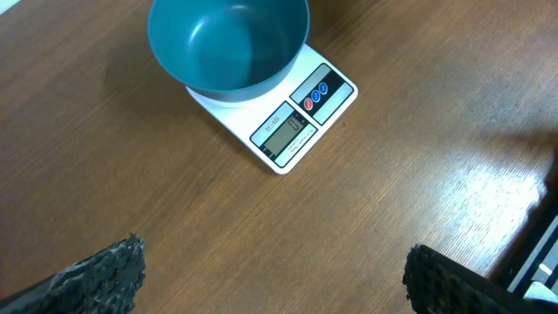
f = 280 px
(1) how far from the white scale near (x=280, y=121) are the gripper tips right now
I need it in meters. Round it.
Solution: 0.27 m.
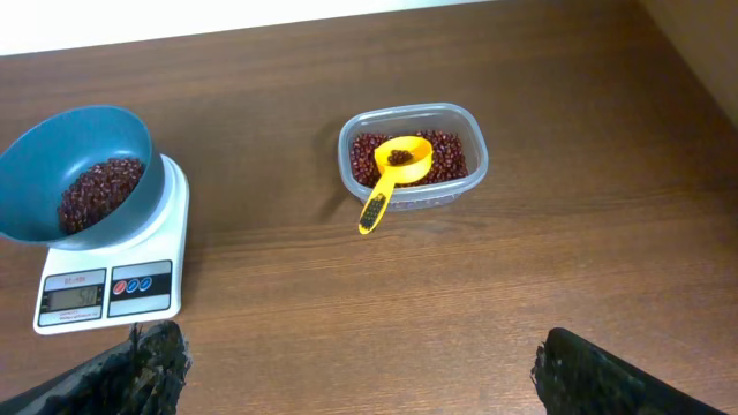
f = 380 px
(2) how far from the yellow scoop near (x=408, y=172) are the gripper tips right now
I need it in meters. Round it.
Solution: 0.32 m.
